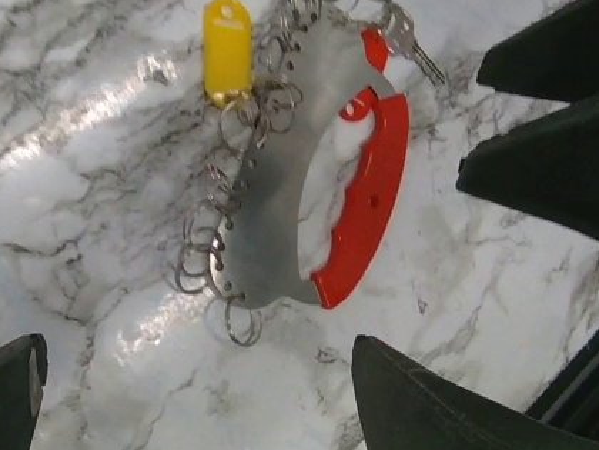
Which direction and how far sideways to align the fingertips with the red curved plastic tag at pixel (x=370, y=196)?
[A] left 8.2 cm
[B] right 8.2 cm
B

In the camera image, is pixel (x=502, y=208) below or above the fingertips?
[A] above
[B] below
A

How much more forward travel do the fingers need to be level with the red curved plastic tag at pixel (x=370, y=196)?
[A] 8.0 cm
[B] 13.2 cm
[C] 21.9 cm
B

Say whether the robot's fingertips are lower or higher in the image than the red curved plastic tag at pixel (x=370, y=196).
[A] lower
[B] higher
A

